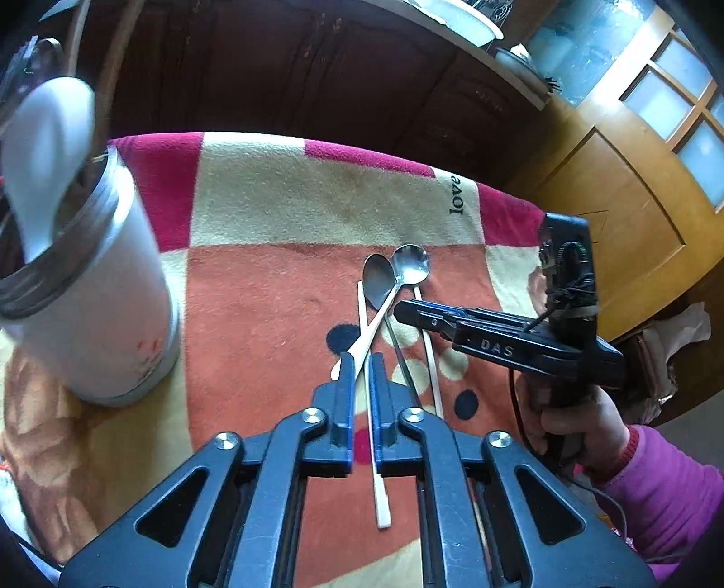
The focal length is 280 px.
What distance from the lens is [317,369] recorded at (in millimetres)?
193

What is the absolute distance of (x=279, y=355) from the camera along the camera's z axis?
0.612ft

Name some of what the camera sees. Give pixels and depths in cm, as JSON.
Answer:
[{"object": "crossing spoon", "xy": [410, 266], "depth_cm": 27.8}]

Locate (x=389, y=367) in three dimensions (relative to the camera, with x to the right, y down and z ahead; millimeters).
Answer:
(25, 56, 217)

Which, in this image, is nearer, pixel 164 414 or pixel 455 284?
pixel 164 414

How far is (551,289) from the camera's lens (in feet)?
0.532

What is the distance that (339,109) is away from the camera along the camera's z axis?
773 millimetres

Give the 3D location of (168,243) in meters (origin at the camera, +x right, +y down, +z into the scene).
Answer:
(-0.150, -0.042, 0.181)

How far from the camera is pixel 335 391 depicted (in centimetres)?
9.5

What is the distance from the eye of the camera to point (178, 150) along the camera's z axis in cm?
17.5

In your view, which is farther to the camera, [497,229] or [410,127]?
[410,127]

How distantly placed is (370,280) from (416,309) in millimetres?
54

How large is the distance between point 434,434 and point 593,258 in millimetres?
152

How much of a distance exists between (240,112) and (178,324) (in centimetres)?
84.6

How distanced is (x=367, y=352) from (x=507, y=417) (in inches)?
6.67

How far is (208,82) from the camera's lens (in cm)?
55.1

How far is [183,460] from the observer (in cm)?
12.4
